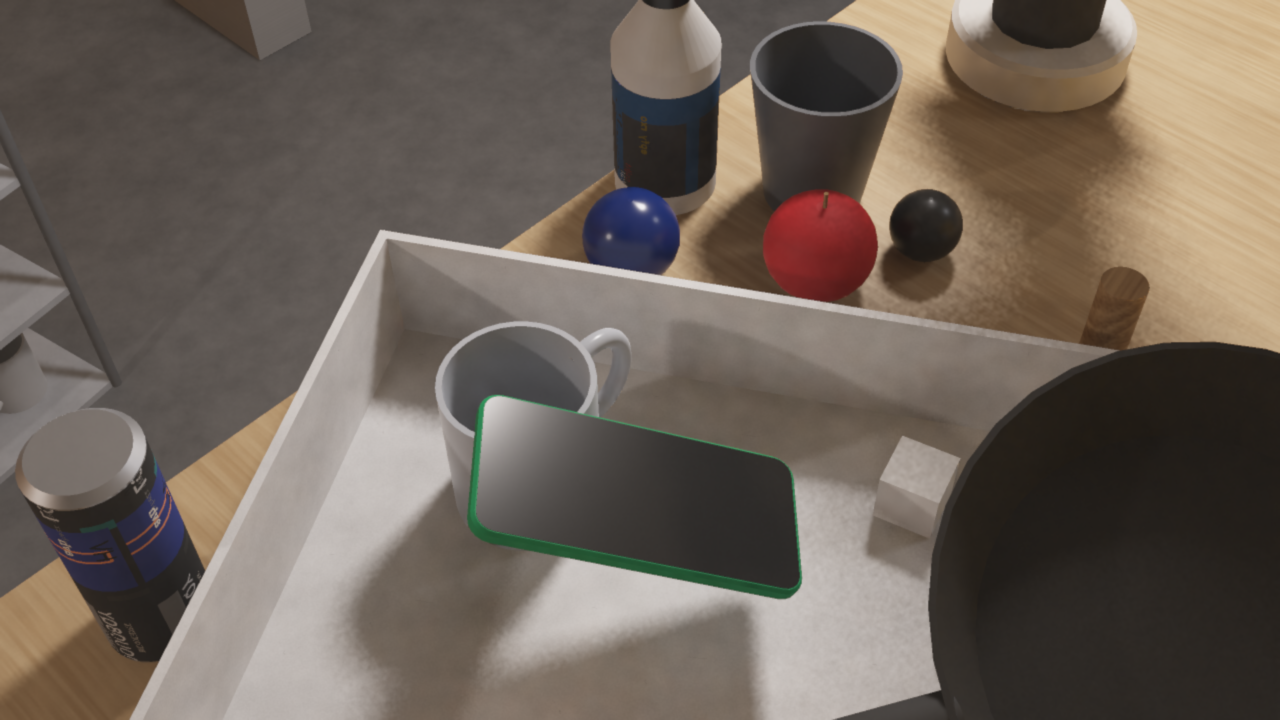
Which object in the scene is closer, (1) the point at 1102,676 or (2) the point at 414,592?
(1) the point at 1102,676

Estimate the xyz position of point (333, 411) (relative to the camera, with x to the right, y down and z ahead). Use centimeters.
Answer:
(-15.6, 2.6, 72.2)

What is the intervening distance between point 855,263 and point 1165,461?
0.737 ft

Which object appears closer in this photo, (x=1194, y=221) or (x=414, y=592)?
(x=414, y=592)

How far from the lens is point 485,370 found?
0.708m

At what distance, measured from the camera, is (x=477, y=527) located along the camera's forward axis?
591 mm

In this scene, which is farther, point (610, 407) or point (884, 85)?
point (884, 85)

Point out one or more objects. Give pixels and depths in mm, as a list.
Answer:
- cup (827, 84): 864 mm
- ball (631, 232): 791 mm

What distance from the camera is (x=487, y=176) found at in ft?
7.281

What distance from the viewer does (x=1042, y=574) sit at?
23.40 inches

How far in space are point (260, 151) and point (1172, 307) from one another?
1737mm

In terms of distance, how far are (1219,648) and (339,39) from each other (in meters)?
2.129

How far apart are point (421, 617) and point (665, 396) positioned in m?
0.182

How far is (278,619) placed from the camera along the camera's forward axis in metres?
0.685

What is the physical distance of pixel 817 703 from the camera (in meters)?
0.653

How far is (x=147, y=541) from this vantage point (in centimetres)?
61.0

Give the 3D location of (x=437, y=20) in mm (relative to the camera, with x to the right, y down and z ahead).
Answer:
(-355, -596, 2487)

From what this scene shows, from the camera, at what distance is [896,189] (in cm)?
88.5
